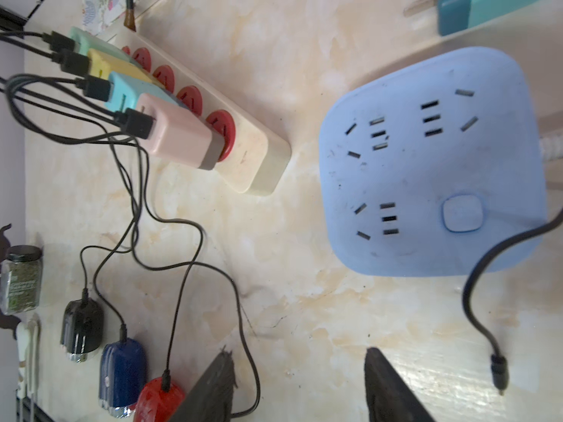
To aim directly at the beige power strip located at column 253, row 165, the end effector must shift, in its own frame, up.
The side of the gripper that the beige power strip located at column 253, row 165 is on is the left.
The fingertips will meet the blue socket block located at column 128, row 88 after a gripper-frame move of 11 cm to the left, 8 cm up and 12 cm forward.
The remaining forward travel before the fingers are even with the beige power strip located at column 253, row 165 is 11 cm.
